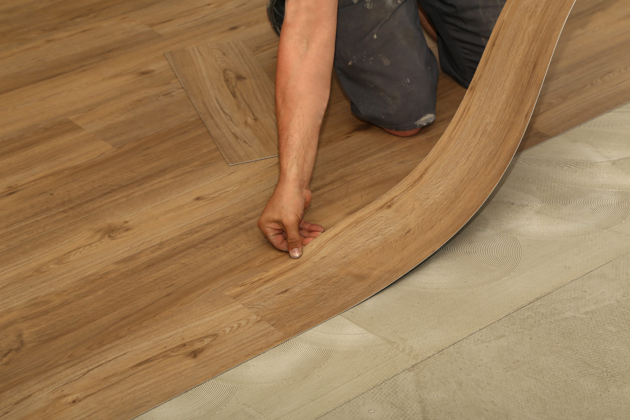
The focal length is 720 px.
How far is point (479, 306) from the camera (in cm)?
95.1
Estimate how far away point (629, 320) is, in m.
0.91
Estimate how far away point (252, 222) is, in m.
1.13
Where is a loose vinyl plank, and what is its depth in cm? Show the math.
Location: (230, 98)
Opposite edges: (198, 46), (266, 157)
Apparent size = sqrt((266 - 198)^2 + (157 - 46)^2) = 130 px
Actual size ≈ 25.0 cm
Distance = focal length * actual size / apparent size = 720 * 25.0 / 130 = 138.5 cm
